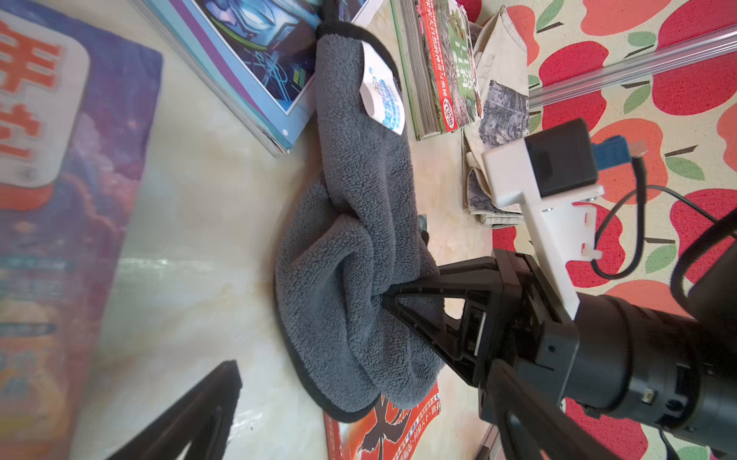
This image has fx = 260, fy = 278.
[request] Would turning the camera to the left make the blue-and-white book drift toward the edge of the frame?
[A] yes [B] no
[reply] [B] no
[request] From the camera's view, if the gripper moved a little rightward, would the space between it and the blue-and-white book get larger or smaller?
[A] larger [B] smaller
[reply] [A] larger
